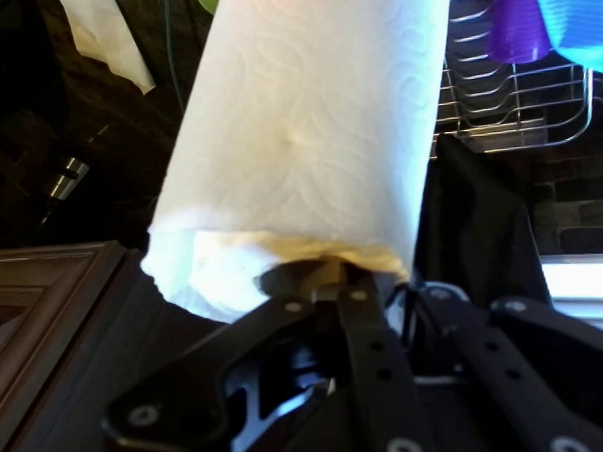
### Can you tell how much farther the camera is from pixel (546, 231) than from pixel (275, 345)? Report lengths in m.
around 0.59 m

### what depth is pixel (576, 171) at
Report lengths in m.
around 0.74 m

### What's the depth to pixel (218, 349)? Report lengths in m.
around 0.10 m

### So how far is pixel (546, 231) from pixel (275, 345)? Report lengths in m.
around 0.70 m

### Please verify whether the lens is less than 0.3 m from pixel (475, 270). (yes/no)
no

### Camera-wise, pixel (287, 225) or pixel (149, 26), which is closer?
pixel (287, 225)

